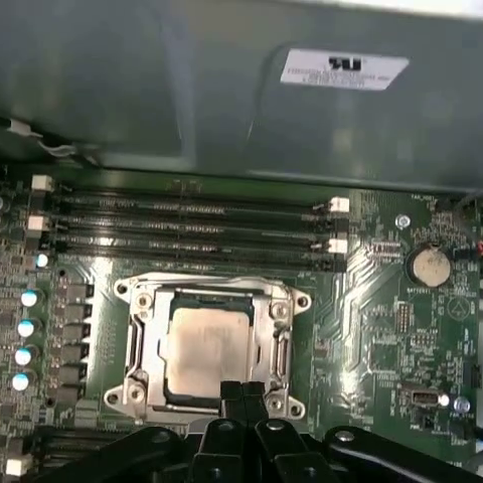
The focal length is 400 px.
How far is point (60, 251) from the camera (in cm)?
20.6
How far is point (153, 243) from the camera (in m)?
0.208
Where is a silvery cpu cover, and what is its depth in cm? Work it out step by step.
Pixel: (143, 342)
Edges: (126, 349), (290, 358)
Apparent size = sqrt((290 - 126)^2 + (358 - 349)^2) = 164 px
True size: about 8.3 cm
Depth = focal length * true size / apparent size = 400 * 8.3 / 164 = 20.2 cm
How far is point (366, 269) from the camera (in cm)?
21.2
